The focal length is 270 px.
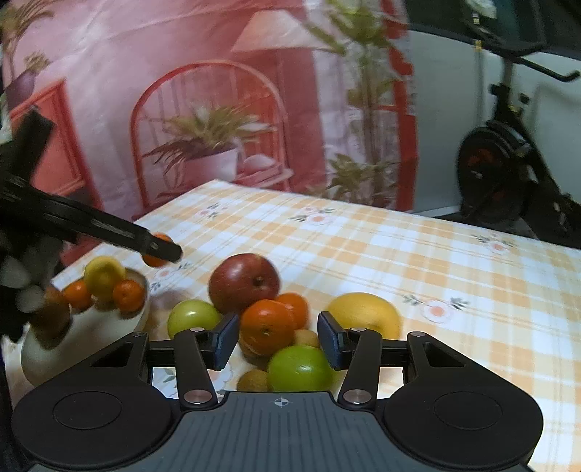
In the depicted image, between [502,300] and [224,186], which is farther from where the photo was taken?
[224,186]

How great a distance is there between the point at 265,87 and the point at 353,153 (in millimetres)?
340

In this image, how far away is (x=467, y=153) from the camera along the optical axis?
1014 millimetres

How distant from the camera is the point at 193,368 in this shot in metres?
0.07

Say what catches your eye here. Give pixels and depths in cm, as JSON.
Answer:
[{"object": "white bowl", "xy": [87, 337], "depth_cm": 24.2}]

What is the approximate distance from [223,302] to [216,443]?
0.590ft

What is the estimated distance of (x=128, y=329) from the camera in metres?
0.25

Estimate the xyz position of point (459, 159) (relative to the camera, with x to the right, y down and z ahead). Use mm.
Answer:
(915, -476, 1085)

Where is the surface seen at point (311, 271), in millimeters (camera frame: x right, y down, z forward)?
(36, 19, 297)

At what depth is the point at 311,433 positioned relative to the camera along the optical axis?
0.151ft

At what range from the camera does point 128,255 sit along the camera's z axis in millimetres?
390

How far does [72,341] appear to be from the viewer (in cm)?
23.7

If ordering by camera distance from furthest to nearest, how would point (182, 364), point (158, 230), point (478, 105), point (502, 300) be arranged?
1. point (478, 105)
2. point (158, 230)
3. point (502, 300)
4. point (182, 364)

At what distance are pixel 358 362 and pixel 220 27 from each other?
73.5cm

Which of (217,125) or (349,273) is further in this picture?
(217,125)

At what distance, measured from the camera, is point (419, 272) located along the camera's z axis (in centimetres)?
26.4

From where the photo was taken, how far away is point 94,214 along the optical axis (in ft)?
0.50

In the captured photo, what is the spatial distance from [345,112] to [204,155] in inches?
16.81
